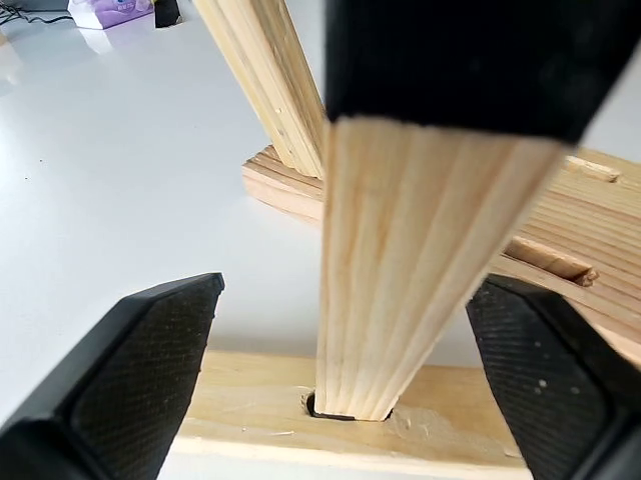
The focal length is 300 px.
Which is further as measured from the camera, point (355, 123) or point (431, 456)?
point (431, 456)

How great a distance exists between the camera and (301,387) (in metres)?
0.106

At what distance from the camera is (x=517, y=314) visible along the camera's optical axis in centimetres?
6.8

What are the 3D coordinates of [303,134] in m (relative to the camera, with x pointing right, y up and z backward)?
(-0.014, 0.065, -0.158)

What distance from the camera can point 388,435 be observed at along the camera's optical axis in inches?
3.84

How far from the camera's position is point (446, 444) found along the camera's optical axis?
0.092m

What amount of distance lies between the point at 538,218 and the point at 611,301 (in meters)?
0.052

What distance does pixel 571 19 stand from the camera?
0.028 m

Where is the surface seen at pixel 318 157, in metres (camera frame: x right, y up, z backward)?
(-0.007, 0.058, -0.171)

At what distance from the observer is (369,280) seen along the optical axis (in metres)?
0.060

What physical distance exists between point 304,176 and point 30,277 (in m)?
0.182

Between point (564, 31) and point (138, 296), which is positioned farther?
point (138, 296)

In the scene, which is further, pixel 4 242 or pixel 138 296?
pixel 4 242

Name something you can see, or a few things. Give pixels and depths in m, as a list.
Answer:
- short crossbar (401, 290): 0.060 m

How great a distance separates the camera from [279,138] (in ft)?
0.569

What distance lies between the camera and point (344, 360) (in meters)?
0.083

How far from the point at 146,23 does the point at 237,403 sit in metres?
0.745
